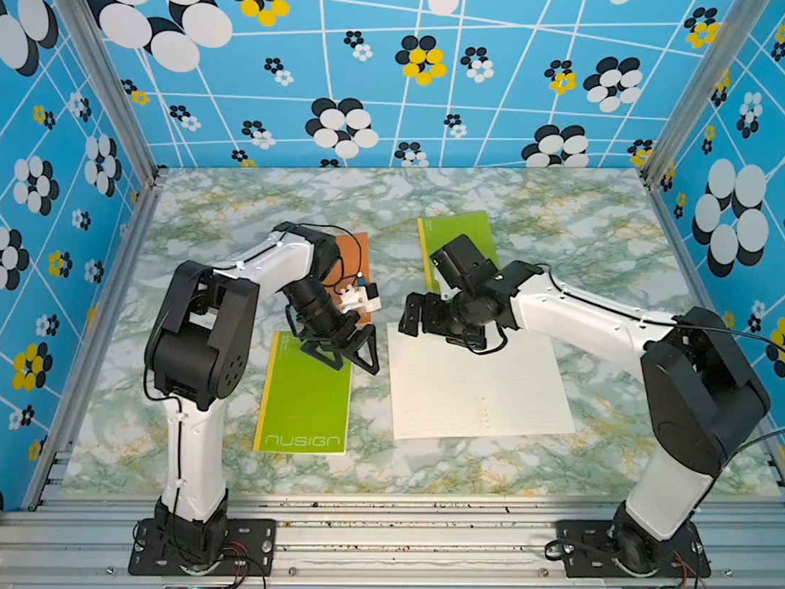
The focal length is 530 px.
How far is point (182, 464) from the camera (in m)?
0.603
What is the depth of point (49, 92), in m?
0.915
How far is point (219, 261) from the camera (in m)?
1.075
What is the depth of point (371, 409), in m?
0.881
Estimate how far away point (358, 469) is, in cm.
82.6
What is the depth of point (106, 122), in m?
1.095
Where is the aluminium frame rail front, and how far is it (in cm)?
(134, 563), 73.8 cm
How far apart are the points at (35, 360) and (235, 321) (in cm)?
54.8
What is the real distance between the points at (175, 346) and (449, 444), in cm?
50.3
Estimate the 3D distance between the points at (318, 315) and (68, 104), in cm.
60.5
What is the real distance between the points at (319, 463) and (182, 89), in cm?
77.1
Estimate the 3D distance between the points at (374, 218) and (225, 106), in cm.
40.3
